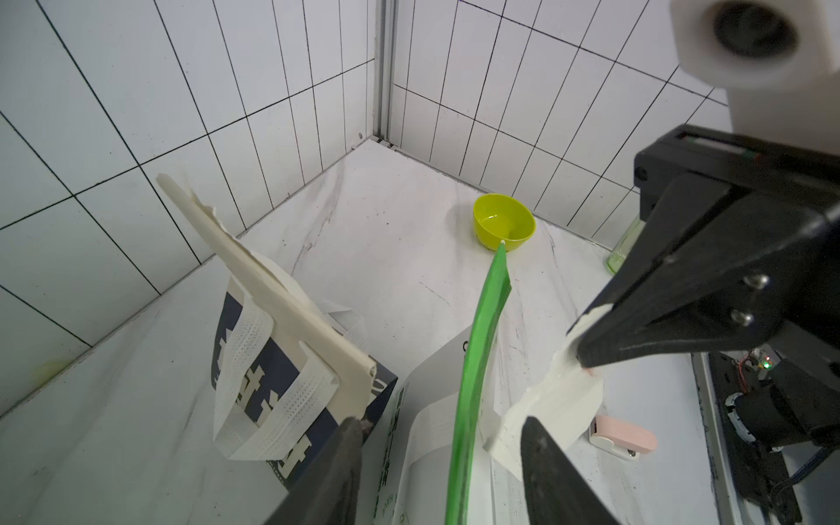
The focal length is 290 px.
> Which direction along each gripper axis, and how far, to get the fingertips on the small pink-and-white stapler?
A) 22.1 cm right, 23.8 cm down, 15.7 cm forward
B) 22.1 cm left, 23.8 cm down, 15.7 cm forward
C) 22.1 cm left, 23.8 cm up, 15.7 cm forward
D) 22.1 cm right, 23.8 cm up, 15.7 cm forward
A
